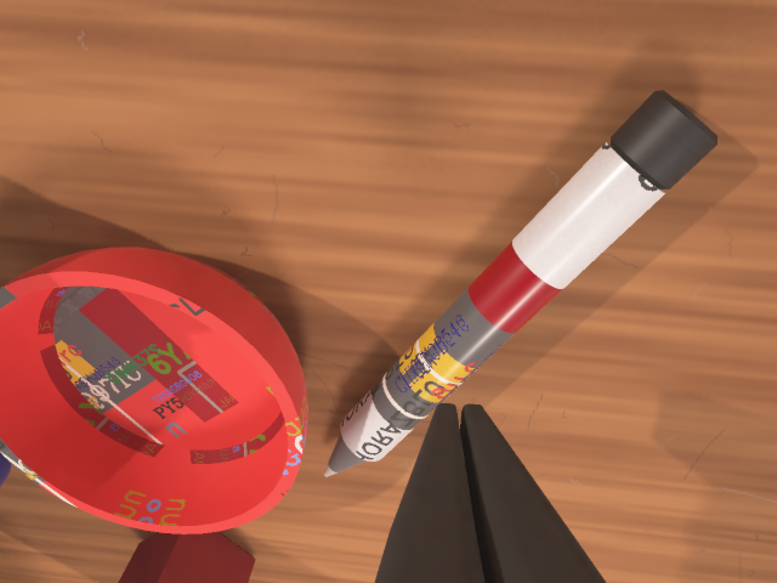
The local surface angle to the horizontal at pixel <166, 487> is 76°.
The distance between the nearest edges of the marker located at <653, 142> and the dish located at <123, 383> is 0.4 in.
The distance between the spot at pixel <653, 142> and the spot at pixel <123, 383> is 5.6 in.
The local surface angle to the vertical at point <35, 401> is 16°.
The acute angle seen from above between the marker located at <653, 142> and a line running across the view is 55°.
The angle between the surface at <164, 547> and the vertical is 0°.
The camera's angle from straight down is 32°.
